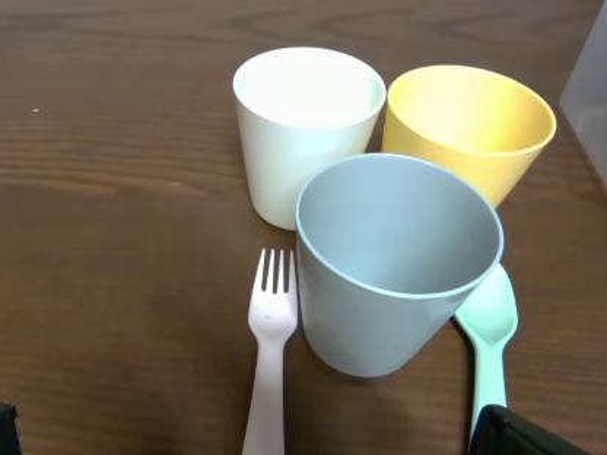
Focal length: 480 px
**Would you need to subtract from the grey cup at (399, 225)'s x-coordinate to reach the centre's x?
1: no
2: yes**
2

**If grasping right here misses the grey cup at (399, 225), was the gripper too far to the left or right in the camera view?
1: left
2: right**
1

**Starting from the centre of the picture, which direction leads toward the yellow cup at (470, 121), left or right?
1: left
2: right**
2

